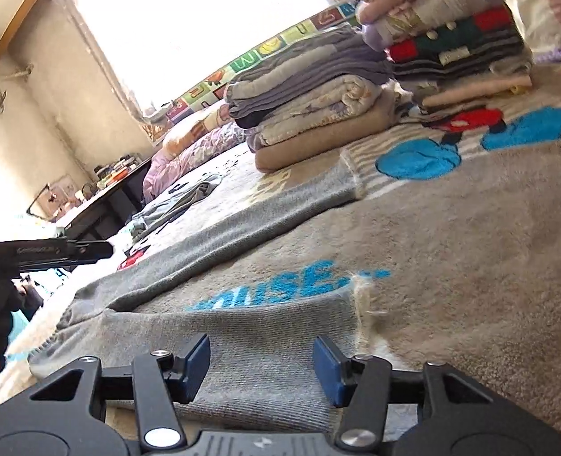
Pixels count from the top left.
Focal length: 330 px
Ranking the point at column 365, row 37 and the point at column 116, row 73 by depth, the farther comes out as the point at column 116, row 73.
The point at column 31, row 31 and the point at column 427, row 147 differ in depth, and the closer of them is the point at column 427, row 147.
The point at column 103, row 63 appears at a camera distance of 1.70m.
